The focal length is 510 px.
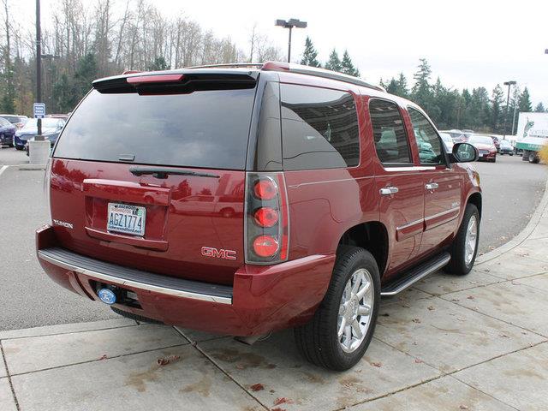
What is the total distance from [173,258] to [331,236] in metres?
0.95

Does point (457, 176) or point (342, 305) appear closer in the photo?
point (342, 305)

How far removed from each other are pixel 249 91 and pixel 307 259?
1015 millimetres

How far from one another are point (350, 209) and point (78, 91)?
53.7m

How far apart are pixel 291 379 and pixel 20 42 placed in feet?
203

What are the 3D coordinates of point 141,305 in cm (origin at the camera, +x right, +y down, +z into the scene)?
(-77, 58, 295)

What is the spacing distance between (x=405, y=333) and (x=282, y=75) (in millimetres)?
2399

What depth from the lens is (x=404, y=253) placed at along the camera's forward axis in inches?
166

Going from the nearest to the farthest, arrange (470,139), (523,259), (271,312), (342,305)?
1. (271,312)
2. (342,305)
3. (523,259)
4. (470,139)

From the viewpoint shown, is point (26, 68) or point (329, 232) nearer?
point (329, 232)

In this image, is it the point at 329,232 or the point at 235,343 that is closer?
the point at 329,232

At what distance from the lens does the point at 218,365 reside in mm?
3484

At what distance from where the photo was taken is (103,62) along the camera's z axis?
57.8m

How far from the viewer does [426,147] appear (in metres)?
4.79

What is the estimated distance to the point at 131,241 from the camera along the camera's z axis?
2959 mm

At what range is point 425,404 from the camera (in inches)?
122

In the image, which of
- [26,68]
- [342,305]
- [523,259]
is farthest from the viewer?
[26,68]

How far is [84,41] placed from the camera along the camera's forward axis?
58.8m

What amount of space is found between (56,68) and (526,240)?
60.2m

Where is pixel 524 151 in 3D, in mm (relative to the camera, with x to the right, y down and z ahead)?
(16751, -3579, 33781)

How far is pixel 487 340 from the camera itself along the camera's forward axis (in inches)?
162

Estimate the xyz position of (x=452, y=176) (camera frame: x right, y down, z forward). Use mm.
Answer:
(1803, -290, 5102)

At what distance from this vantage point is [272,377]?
334cm
